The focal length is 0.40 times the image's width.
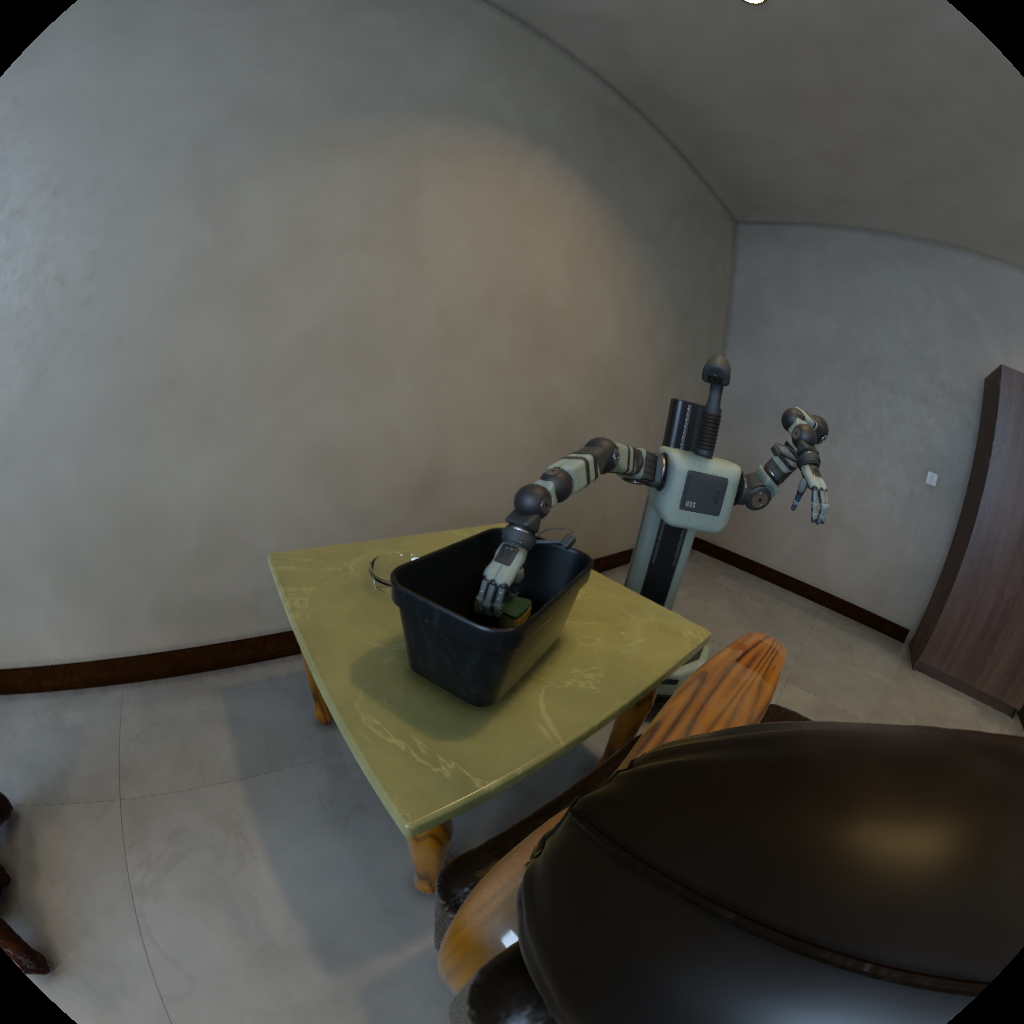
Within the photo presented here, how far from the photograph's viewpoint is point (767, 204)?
6.517ft

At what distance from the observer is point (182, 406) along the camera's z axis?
2.792 feet

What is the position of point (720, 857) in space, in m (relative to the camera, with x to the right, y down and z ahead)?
(0.083, 0.138, 0.104)

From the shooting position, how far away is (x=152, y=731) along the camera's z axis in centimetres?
75.5

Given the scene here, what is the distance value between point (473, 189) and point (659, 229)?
52.07 inches

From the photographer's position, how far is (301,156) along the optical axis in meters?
0.768

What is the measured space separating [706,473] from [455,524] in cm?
98.4

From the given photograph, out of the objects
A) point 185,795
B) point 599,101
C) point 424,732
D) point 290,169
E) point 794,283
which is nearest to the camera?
point 424,732

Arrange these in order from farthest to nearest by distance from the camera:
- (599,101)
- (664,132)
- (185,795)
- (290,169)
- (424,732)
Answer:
(664,132)
(599,101)
(290,169)
(185,795)
(424,732)

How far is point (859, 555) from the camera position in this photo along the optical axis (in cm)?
213.3

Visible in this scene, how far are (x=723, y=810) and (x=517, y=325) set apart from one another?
1645mm

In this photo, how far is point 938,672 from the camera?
53.82 inches

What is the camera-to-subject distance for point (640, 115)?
1470 millimetres

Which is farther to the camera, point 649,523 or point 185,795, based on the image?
point 649,523

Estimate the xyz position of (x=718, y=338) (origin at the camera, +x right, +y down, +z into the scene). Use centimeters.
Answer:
(162.0, -136.1, 269.3)

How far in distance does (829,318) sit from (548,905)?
3.429 meters

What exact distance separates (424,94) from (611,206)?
1.091 m

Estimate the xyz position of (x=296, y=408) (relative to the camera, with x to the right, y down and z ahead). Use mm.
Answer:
(-659, -316, 1090)

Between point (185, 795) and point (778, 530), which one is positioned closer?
point (185, 795)

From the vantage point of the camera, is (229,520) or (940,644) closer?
(229,520)

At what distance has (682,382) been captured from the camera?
8.168ft

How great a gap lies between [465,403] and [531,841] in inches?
55.57

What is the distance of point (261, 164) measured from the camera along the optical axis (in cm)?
70.6
